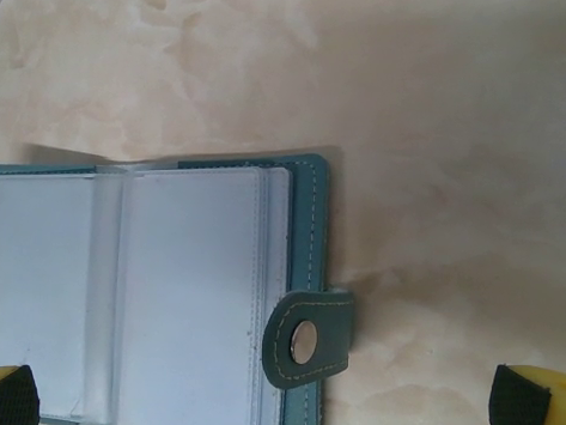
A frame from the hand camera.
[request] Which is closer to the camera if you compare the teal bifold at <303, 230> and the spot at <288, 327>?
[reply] the spot at <288, 327>
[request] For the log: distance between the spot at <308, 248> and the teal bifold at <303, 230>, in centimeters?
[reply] 0.6 cm
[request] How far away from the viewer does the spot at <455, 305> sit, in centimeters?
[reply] 13.2 cm
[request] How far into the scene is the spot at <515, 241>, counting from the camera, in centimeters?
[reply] 12.7 cm
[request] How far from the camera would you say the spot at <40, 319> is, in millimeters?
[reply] 184 mm
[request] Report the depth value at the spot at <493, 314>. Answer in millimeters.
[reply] 128 mm
